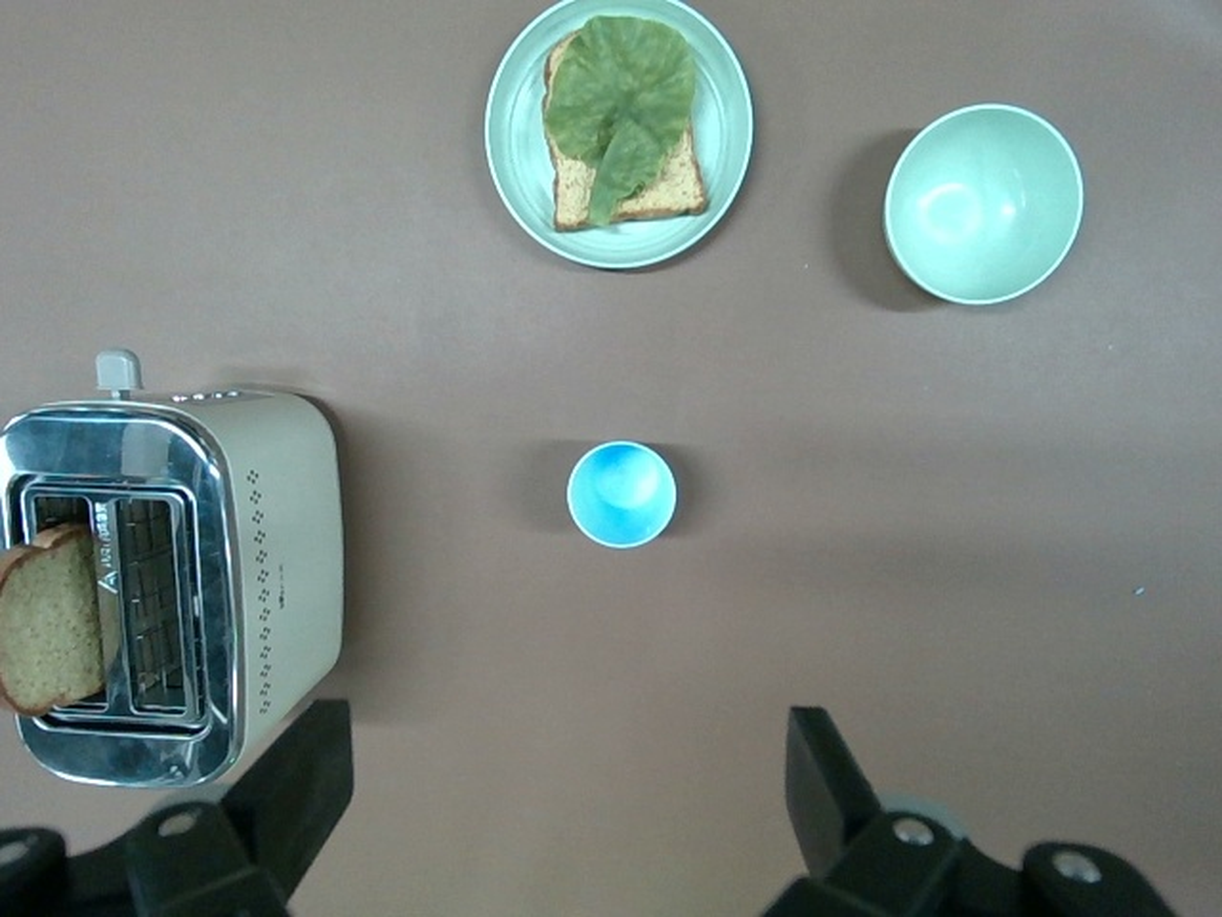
The blue cup at (x=621, y=486) is approximately 0.082 m in width.
Measured from the camera, the blue cup at (x=621, y=486) is 0.603 m away.
